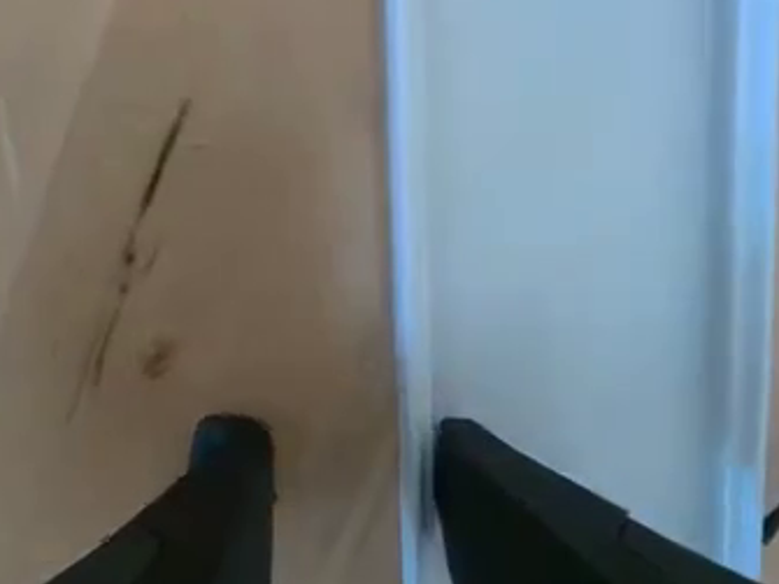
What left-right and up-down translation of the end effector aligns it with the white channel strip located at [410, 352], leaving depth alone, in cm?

Right 0.5 cm, then up 1.9 cm

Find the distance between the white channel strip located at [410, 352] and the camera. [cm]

9.6 cm

